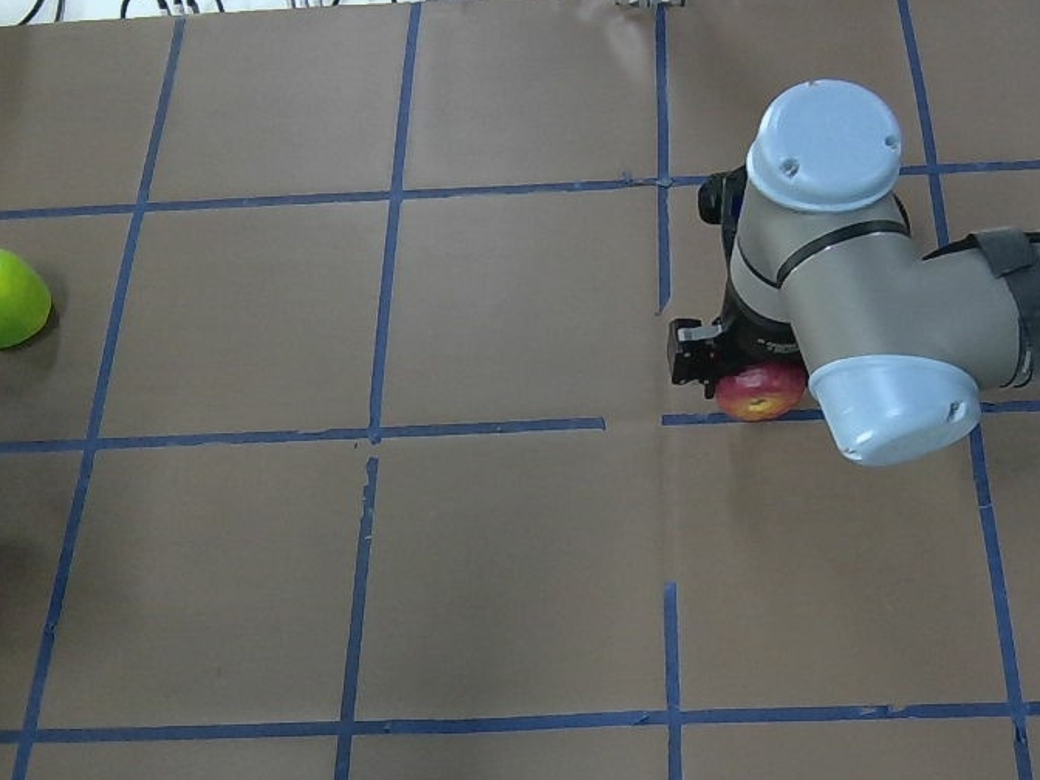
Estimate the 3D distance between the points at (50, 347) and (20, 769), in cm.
36.2
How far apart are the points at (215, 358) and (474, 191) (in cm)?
27.2
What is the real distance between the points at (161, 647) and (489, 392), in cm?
32.1
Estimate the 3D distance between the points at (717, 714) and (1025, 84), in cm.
64.5
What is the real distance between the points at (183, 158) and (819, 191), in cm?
73.1
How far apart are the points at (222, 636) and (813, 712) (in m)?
0.451
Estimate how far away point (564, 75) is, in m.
1.041
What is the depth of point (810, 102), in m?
0.551
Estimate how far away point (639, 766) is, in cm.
77.2
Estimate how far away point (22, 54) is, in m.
1.095
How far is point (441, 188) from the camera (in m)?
0.992
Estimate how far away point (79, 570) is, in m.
0.862
